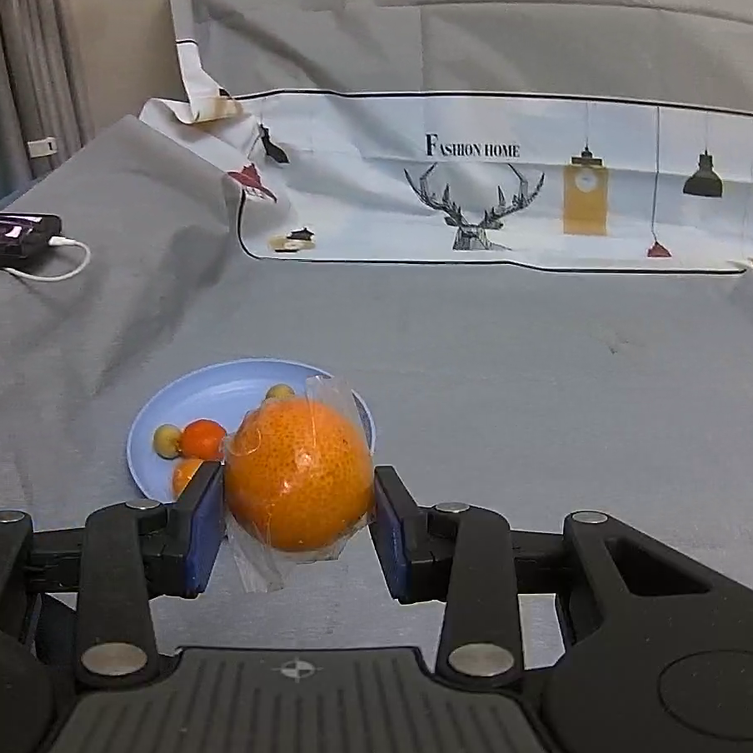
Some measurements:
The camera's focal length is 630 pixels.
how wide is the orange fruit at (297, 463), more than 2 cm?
yes
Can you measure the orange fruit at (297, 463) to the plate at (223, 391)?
They're about 44.3 cm apart.
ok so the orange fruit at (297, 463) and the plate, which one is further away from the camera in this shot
That would be the plate.
